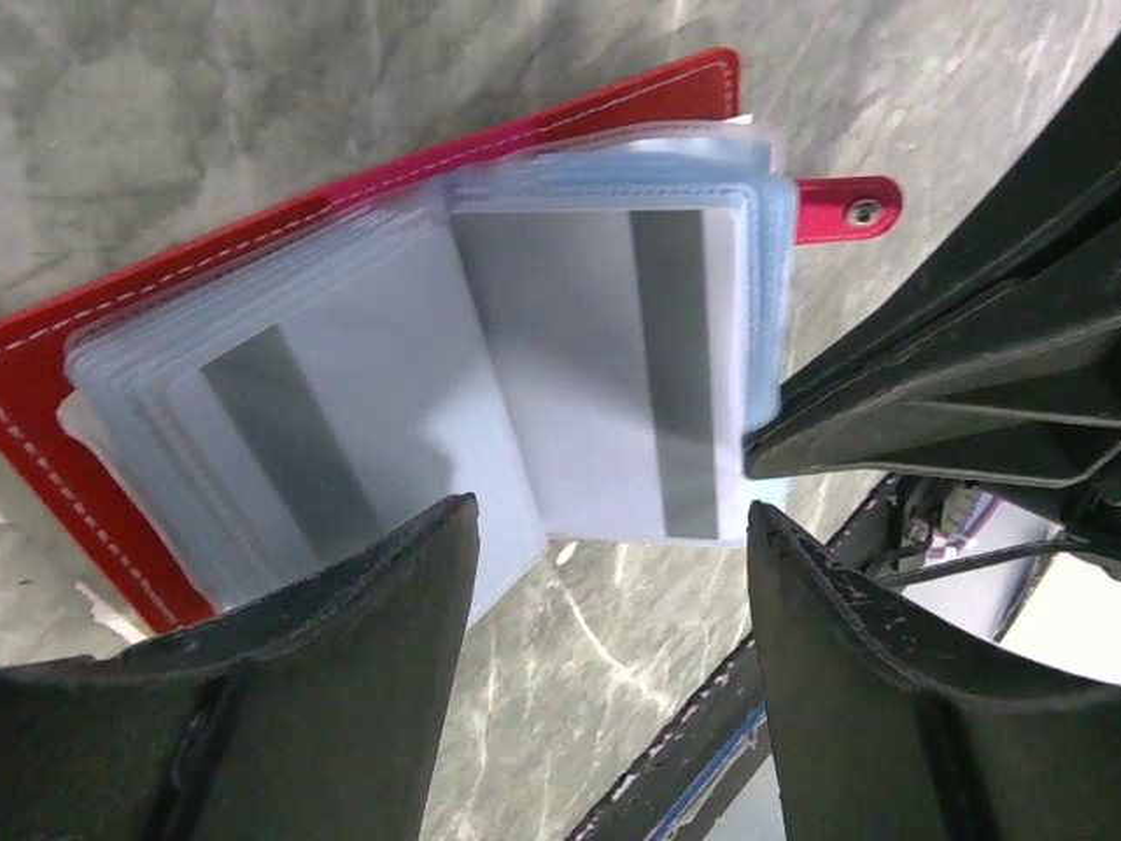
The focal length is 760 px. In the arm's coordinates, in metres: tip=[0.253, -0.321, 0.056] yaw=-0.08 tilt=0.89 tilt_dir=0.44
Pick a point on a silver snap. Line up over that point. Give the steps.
Silver snap: pixel (862, 214)
Where the gripper would land: (515, 460)
Offset right in the picture ≈ 0.096 m
Offset up in the picture ≈ 0.043 m
Picture right, in the arm's axes = (cos(yaw), sin(yaw)) = (cos(-0.08), sin(-0.08)) = (0.997, -0.080)
Picture up, in the arm's axes = (-sin(yaw), cos(yaw)) = (0.080, 0.997)
Move = offset right × picture right + offset up × picture up = 0.096 × (0.997, -0.080) + 0.043 × (0.080, 0.997) = (0.099, 0.035) m
New position = tip + move = (0.253, -0.321) + (0.099, 0.035) = (0.352, -0.286) m
Length of the move = √(0.099² + 0.035²) = 0.105 m
Lined up already (within 0.02 m)? 0.105 ≥ 0.02, so no
